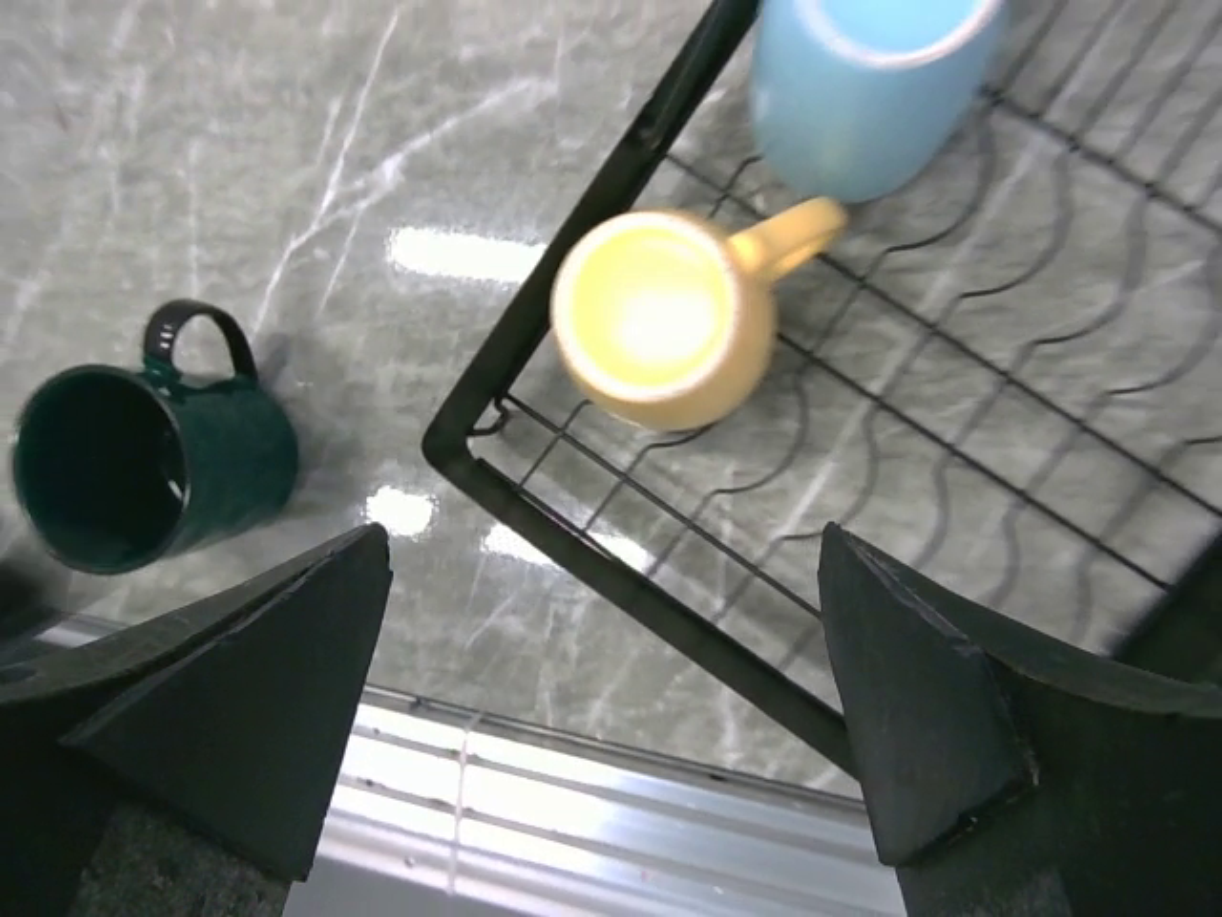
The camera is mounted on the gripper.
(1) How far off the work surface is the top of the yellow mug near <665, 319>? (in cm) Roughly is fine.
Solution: 13 cm.
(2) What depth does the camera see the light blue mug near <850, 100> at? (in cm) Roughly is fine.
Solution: 22 cm.
